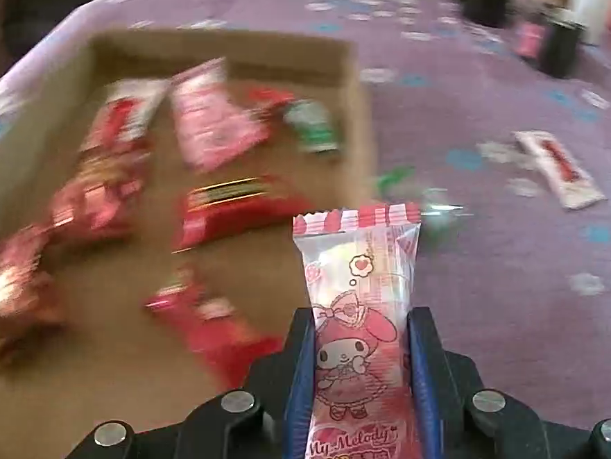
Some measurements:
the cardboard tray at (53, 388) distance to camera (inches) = 5.3
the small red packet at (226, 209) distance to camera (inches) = 7.6
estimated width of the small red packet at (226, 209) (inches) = 1.0
